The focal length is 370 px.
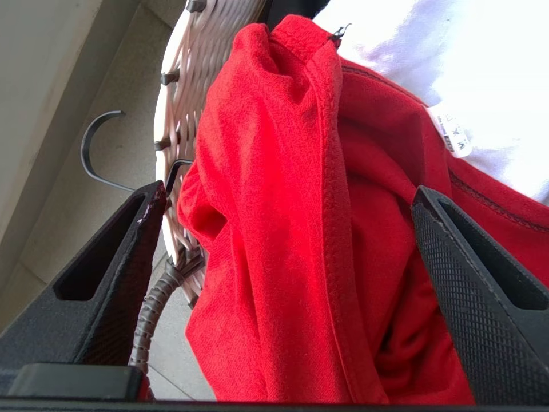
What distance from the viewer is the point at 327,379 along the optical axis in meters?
0.129

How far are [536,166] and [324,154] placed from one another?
102mm

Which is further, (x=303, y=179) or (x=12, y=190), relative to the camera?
(x=12, y=190)

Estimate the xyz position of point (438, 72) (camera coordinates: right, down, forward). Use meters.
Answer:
(0.072, -0.059, 0.167)

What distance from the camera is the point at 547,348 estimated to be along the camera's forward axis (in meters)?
0.071

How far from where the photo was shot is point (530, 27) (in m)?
0.147

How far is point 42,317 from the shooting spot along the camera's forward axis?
2.87 inches

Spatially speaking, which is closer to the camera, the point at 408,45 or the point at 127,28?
the point at 408,45

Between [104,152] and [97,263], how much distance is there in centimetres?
57.3

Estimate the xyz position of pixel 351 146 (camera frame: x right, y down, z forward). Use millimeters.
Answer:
(32, -25, 157)

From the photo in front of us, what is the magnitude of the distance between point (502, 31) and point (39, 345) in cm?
18.7

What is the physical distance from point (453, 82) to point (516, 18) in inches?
1.19

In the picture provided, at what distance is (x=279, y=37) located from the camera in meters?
0.144

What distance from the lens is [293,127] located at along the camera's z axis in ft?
0.422

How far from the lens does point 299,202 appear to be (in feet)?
0.433

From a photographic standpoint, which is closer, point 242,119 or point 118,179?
point 242,119

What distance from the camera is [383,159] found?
15.9 cm

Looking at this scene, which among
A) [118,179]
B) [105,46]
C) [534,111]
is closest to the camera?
[534,111]

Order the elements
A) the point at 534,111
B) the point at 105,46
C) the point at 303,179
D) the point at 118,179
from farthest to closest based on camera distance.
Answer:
the point at 118,179 > the point at 105,46 > the point at 534,111 > the point at 303,179

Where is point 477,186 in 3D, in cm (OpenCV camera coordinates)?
(9.3, -0.9, 17.4)

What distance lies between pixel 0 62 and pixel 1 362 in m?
0.395

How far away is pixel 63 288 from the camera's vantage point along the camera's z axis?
8.1 cm

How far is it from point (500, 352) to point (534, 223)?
0.110m
